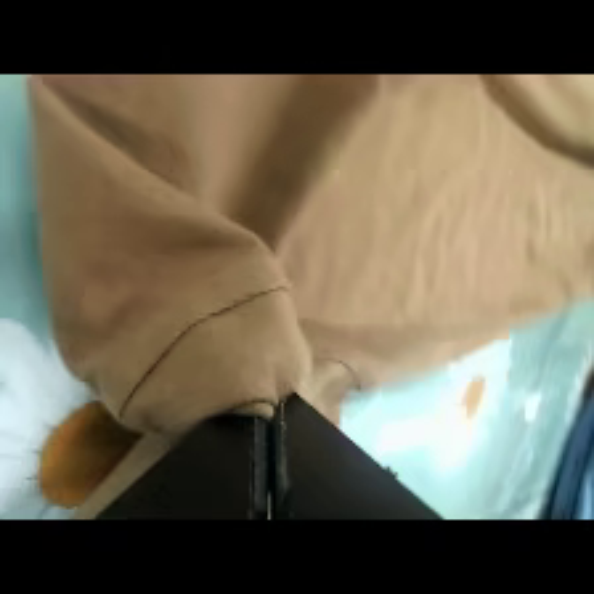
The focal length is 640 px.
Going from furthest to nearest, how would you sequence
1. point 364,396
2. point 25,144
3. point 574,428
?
point 574,428 → point 364,396 → point 25,144

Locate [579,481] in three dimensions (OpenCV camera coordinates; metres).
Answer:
(0.335, 0.193, 0.705)

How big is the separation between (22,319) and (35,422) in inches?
1.37

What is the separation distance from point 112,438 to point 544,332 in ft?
1.357

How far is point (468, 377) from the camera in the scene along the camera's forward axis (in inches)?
17.31

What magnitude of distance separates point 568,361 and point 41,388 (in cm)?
53.0

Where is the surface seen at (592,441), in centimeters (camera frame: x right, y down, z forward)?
(34.9, 14.9, 70.5)

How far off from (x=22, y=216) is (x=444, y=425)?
33.1 centimetres

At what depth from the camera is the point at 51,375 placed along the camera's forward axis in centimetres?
19.8

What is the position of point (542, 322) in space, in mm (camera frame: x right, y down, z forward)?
(214, 12, 514)

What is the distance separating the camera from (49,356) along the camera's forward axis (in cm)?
19.6

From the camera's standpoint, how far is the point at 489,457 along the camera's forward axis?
20.10 inches

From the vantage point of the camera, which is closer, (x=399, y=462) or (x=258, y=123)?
(x=258, y=123)

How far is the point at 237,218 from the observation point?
9.30 inches

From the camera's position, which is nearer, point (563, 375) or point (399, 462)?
point (399, 462)

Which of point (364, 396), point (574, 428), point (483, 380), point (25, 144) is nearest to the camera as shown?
point (25, 144)

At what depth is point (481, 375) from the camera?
455 millimetres

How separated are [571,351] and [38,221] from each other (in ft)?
1.776

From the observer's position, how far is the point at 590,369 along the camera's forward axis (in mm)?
659

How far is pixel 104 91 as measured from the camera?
7.19 inches

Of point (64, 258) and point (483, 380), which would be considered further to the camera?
point (483, 380)

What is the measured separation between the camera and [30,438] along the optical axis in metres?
0.199

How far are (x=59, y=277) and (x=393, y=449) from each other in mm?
263
